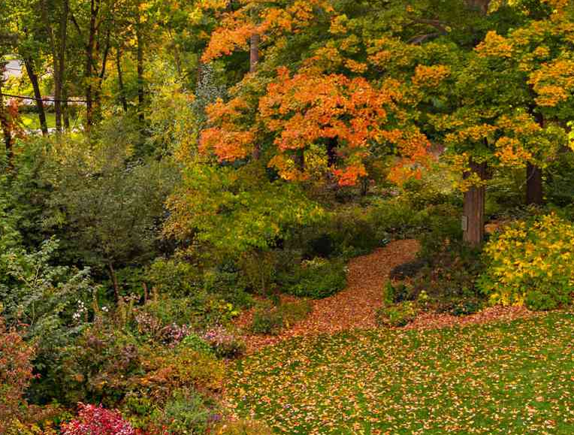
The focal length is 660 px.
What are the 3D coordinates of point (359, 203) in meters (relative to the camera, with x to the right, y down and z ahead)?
(2.41, -0.43, 22.65)

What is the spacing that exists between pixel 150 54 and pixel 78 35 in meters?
3.28

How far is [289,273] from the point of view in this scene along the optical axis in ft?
54.8

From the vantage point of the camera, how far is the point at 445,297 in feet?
47.2

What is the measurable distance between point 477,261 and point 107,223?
330 inches

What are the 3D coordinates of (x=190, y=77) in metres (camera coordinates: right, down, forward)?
(-3.67, -5.23, 24.77)

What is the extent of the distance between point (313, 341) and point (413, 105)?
17.2 ft

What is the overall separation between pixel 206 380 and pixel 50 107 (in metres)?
25.8

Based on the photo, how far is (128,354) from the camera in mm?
10901

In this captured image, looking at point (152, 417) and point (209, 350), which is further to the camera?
point (209, 350)

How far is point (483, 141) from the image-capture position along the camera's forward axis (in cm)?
1421

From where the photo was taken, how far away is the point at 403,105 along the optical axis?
14.1 meters

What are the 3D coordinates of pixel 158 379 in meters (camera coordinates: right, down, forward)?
(-2.12, 2.67, 10.57)

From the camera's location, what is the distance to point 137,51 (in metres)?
31.7

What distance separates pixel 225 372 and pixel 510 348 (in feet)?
16.8

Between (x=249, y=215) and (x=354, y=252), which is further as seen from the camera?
(x=354, y=252)

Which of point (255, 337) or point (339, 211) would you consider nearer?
point (255, 337)

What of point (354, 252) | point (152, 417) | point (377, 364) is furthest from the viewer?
point (354, 252)

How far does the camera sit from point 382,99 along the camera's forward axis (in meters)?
13.0

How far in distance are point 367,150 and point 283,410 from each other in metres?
6.54

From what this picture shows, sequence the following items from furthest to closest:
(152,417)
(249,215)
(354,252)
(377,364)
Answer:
1. (354,252)
2. (249,215)
3. (377,364)
4. (152,417)

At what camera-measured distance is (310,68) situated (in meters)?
14.1

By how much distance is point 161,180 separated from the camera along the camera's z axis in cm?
1636
